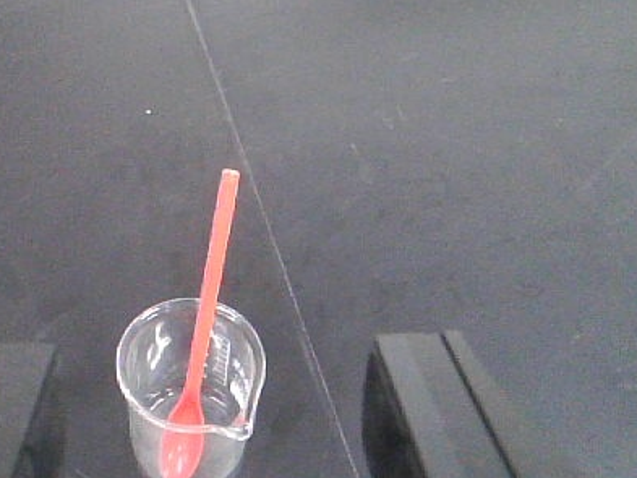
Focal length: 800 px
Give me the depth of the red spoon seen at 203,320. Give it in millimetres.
Approx. 330 mm

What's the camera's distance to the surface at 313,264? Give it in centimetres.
Approx. 43.7 cm

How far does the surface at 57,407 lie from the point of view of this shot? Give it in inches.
Approx. 4.1 in

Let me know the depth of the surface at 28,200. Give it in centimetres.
Approx. 43.8 cm

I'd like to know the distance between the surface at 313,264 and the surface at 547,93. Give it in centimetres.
Approx. 21.8 cm

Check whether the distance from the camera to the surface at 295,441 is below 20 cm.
No

